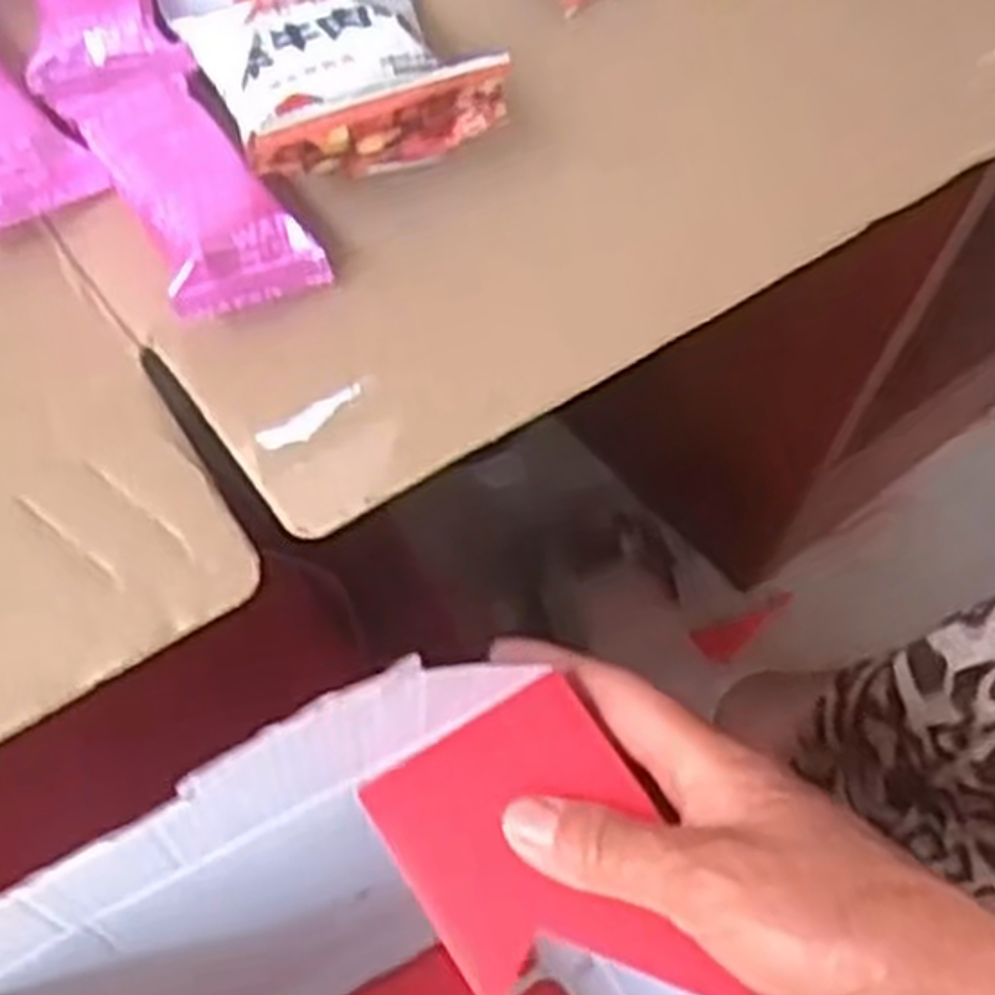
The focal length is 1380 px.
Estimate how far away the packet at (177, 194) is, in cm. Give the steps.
Opposite edges: (126, 77), (261, 304)
Actual span: about 7.4 cm
Span in pixels = sqrt((261 - 126)^2 + (304 - 77)^2) = 264 px
Depth = focal length * actual span / span in pixels = 1380 * 7.4 / 264 = 38.7 cm
